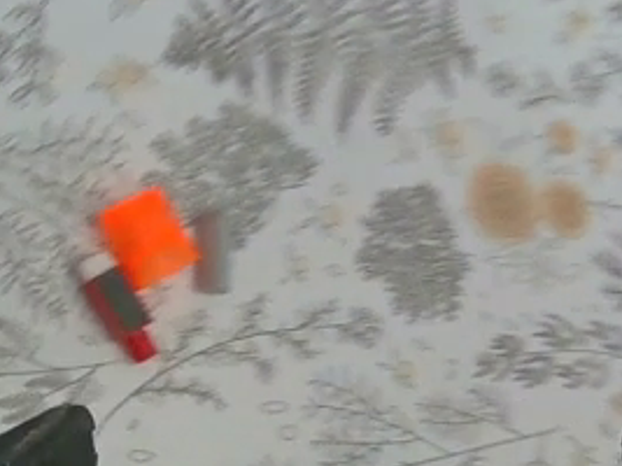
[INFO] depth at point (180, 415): 0.330 metres
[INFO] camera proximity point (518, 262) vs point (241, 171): Point (241, 171)
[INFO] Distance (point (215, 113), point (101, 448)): 0.137 metres
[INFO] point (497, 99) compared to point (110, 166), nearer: Point (110, 166)
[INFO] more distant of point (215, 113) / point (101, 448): Point (215, 113)
